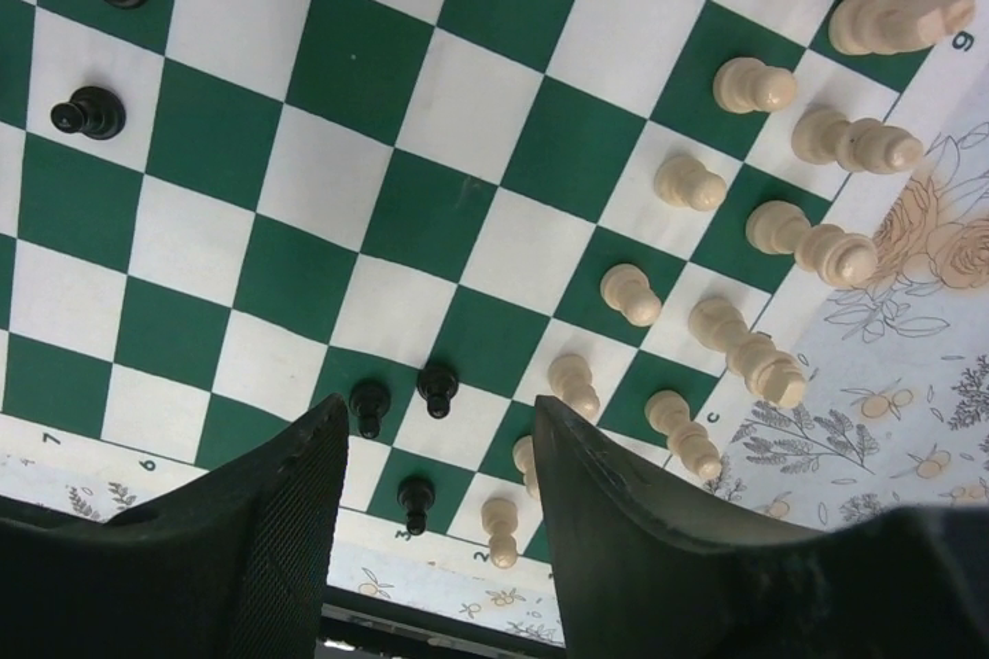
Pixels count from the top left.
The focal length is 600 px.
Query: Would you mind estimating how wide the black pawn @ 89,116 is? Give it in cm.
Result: 1.9 cm
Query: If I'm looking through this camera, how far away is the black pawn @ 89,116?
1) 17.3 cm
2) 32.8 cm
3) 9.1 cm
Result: 1
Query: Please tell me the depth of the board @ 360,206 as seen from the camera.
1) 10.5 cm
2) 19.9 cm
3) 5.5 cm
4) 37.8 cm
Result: 2
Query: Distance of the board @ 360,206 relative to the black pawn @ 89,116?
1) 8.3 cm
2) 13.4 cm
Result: 1
